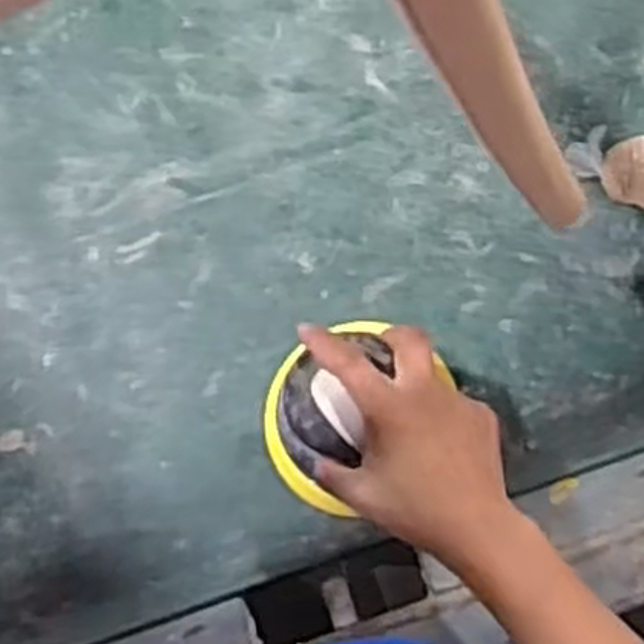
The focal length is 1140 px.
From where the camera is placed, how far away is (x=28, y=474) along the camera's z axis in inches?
28.66

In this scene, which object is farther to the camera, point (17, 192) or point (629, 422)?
point (17, 192)

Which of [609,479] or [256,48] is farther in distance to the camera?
[256,48]

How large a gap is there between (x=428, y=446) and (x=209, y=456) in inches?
7.06

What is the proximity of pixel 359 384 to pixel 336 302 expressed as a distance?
0.134 m

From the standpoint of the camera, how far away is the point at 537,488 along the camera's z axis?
2.291ft

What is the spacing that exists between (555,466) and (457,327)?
0.106m

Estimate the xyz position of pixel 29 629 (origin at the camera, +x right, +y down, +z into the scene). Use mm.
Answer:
(-175, 185, 705)

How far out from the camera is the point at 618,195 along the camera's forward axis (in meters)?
0.719

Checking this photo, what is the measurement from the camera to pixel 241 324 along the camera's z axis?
74.1cm

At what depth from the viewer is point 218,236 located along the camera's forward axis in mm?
754

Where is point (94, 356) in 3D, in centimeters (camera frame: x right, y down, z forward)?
(-14.5, 2.2, 74.2)

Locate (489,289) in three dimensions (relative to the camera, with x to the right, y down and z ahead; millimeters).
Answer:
(107, -21, 715)

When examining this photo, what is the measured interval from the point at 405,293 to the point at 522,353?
0.275 feet

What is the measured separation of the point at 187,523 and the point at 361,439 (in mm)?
154

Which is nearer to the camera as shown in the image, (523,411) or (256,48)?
(523,411)

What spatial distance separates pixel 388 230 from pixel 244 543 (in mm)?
219

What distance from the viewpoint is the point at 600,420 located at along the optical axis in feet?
2.290

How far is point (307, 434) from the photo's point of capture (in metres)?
0.634

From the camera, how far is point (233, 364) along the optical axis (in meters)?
0.736

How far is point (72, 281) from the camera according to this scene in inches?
29.73
